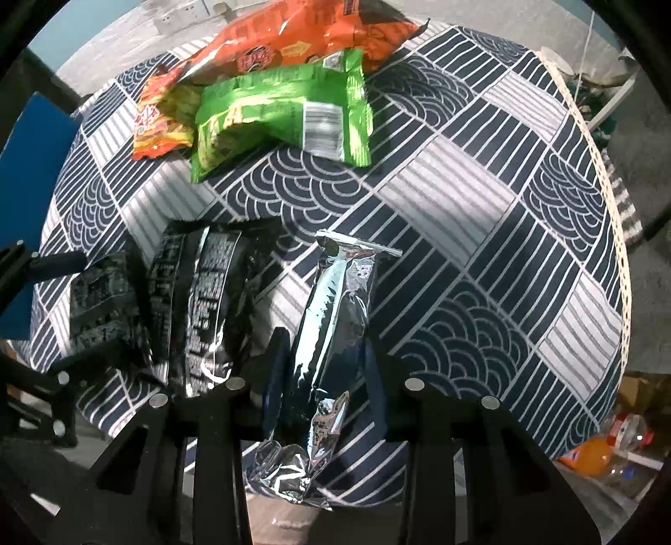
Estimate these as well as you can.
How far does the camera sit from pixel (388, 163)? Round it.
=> About 16 centimeters
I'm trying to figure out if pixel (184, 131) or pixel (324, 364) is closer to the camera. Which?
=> Pixel (324, 364)
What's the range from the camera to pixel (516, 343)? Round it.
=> About 12 centimeters
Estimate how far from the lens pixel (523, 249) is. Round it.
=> About 13 centimeters
